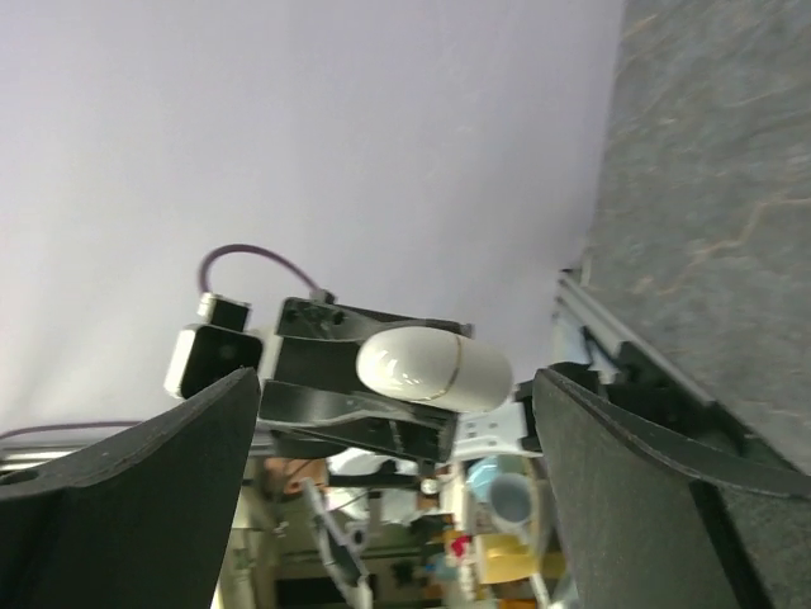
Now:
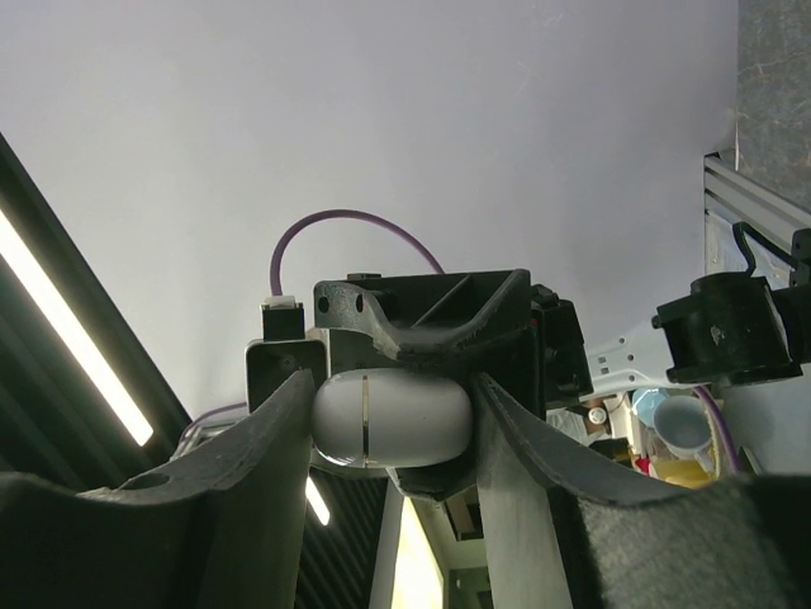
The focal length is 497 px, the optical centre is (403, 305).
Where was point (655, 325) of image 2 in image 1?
[517, 399]
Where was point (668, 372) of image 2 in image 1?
[519, 440]
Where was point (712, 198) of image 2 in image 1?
[561, 305]
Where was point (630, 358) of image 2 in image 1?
[492, 426]
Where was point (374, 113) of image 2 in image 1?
[294, 160]
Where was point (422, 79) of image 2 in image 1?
[346, 143]
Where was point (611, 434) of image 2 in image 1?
[439, 508]
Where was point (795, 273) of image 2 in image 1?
[619, 374]
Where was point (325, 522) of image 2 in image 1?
hidden
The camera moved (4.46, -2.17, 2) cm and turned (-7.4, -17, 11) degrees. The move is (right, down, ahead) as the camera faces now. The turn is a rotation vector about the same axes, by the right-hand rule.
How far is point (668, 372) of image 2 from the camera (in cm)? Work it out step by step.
In image 1: (519, 440)
Lens distortion: small
With the camera's turn undone = (519, 440) rotated by (7.4, 17, -11) degrees = (707, 344)
Parallax in x = 707 − 668 = 39 px
Pixels from centre = 707 − 403 = 304 px
Depth = (focal length × move right − pixels from centre × move ahead) / parallax = (497 × 4.46 − 304 × 2) / 39 = (2216.62 − 608) / 39 = 1608.62 / 39 = 41.2 cm
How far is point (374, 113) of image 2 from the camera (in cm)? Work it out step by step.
In image 1: (294, 160)
Lens distortion: small
With the camera's turn undone = (294, 160) rotated by (7.4, 17, -11) degrees = (409, 103)
Parallax in x = 409 − 374 = 35 px
Pixels from centre = 409 − 403 = 6 px
Depth = (focal length × move right − pixels from centre × move ahead) / parallax = (497 × 4.46 − 6 × 2) / 35 = (2216.62 − 12) / 35 = 2204.62 / 35 = 63.0 cm
